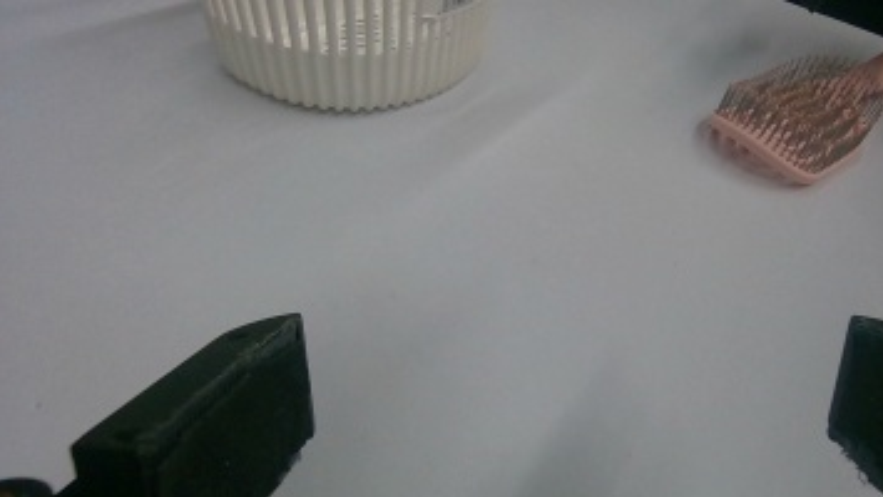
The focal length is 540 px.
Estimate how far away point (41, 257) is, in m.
0.185
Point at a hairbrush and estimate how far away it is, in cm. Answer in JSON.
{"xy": [802, 118], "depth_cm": 31.2}
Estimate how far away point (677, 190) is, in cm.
27.6
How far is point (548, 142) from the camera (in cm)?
28.3
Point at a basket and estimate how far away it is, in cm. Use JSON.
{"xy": [344, 55], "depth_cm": 23.8}
